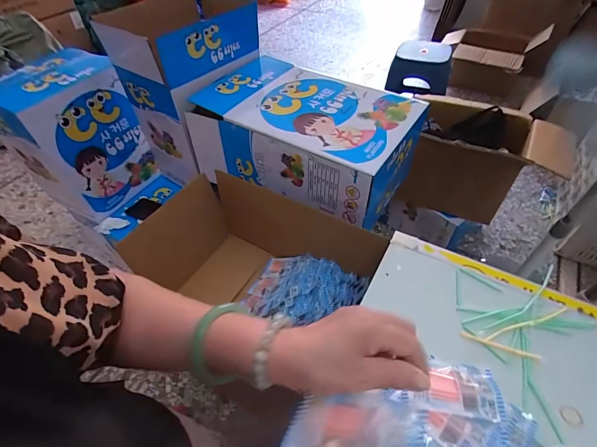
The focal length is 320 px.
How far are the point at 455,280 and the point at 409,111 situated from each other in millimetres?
392

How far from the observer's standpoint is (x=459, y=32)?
6.826ft

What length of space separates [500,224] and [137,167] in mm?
1422

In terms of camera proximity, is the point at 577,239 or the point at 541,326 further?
the point at 577,239

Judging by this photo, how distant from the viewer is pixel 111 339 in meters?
0.298

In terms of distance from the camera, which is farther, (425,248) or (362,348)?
(425,248)

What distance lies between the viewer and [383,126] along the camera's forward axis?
0.688 m

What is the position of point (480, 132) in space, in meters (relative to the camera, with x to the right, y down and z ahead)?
(0.651, -0.326, 1.156)

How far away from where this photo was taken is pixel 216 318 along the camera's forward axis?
0.317 meters

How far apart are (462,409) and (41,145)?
98.4 cm

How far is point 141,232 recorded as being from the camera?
25.65 inches

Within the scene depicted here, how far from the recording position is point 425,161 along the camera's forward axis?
110.6 centimetres

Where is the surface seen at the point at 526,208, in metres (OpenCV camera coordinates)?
(1.009, -0.066, 1.433)

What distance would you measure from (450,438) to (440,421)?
1.7 centimetres

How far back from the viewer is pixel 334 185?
2.123 ft

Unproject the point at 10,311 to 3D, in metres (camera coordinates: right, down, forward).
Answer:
(-0.183, 0.056, 0.206)

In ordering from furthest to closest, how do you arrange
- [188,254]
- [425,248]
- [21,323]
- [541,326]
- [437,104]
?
[437,104]
[188,254]
[425,248]
[541,326]
[21,323]

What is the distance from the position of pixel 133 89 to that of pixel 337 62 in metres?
1.921

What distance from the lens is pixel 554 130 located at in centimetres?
103.2

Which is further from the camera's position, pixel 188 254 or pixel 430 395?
pixel 188 254

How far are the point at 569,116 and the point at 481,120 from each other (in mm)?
741

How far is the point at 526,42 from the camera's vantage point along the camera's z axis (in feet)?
6.025

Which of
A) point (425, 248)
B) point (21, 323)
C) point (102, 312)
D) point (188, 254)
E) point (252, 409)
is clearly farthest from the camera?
point (252, 409)
